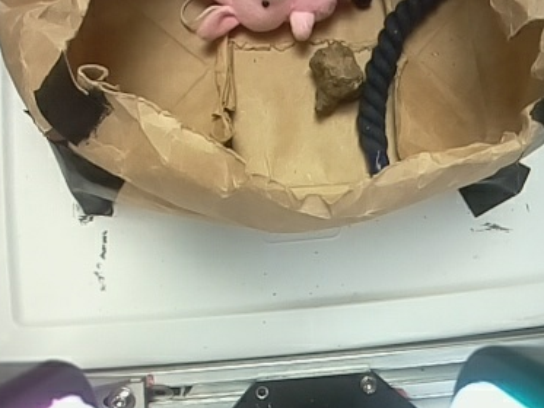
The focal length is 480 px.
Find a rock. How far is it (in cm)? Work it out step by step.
Pixel: (337, 77)
Edges: (318, 49), (344, 101)
Apparent size = √((344 − 318)² + (101 − 49)²) = 58 px
Actual size ≈ 3.4 cm
Distance from the camera = focal length × actual size ÷ apparent size = 480 × 3.4 ÷ 58 = 28.1 cm
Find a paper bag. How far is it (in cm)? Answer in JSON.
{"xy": [191, 95], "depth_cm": 29.4}
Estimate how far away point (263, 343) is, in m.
0.281
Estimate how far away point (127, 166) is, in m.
0.185
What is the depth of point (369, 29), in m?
0.300
